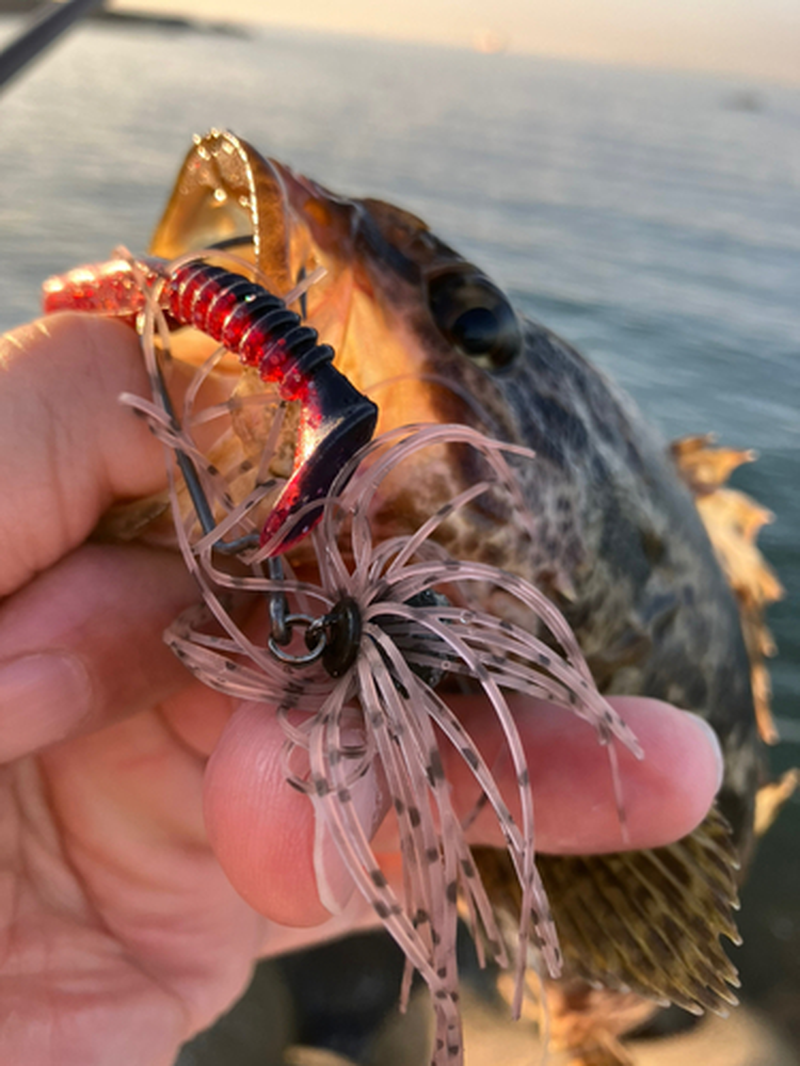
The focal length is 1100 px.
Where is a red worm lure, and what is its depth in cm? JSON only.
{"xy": [257, 348], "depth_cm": 13.3}
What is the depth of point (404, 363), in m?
0.15
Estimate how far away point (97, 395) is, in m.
0.15
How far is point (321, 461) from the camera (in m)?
0.13
